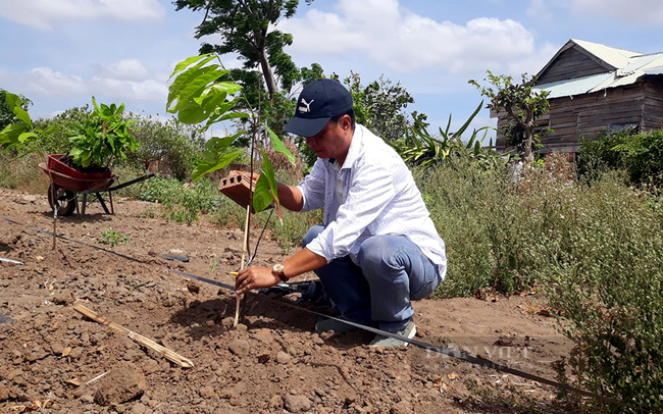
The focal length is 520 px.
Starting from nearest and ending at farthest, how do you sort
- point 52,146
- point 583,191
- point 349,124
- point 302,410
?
point 302,410, point 349,124, point 583,191, point 52,146

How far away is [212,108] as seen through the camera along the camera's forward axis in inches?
92.0

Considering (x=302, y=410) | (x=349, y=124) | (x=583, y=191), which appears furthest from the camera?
(x=583, y=191)

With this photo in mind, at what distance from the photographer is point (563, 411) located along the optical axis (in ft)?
6.92

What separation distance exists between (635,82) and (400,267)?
615 inches

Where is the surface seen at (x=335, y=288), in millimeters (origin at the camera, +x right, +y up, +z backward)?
(20, -451, -2916)

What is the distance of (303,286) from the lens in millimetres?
3639

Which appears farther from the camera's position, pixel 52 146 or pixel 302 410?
pixel 52 146

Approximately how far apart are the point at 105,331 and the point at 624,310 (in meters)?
2.41

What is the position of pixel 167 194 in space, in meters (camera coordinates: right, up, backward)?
(-2.82, 0.22, -9.02)

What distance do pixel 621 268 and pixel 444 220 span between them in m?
3.28

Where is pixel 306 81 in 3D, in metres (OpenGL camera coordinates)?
(-0.78, 3.96, -16.45)

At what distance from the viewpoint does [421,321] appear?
323 centimetres

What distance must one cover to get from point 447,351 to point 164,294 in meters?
1.88

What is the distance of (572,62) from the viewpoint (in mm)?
19703

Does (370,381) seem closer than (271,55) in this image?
Yes

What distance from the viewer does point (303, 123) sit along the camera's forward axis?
8.48 ft

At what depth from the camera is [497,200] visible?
476cm

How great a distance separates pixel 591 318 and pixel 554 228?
2.83 meters

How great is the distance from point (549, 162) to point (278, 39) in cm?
1122

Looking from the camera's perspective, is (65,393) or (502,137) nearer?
(65,393)

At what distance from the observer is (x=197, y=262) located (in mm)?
4738

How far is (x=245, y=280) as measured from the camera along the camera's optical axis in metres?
2.45
